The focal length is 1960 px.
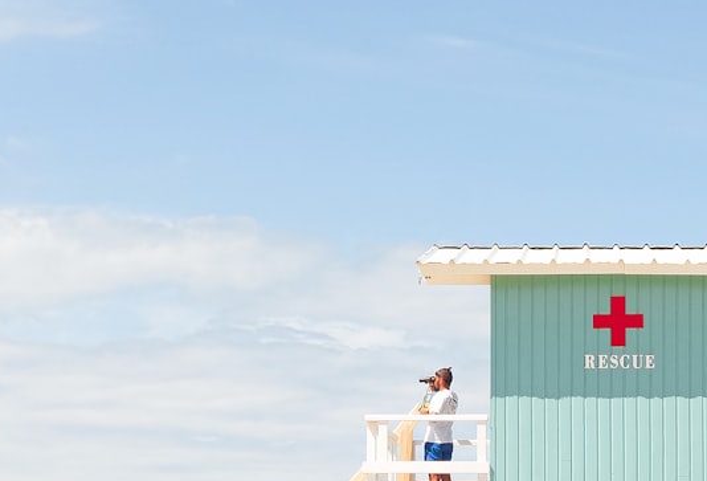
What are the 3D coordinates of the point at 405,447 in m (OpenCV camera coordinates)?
(0.83, 3.27, 31.23)

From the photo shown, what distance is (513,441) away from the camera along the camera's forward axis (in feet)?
95.9

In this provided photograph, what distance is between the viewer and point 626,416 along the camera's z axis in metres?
29.2

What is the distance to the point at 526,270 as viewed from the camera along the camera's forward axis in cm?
2931

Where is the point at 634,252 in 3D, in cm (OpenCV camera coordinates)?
(427, 18, 2973)

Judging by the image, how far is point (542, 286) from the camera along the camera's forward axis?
97.2 ft

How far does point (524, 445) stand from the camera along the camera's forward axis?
95.8 ft

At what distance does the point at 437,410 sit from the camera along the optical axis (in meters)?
30.4

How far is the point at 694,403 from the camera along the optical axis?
2914 centimetres

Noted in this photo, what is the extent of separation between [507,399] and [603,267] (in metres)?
2.44

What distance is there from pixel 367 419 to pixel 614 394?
3708 millimetres

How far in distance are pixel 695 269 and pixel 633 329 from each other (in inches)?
50.8

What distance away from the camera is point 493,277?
2964 cm

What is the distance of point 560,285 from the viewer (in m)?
29.6

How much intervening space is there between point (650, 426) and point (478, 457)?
2.59 m

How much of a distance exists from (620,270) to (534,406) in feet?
7.85

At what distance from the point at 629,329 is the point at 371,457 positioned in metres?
4.32

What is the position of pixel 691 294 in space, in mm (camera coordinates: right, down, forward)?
(5096, 819, 29504)
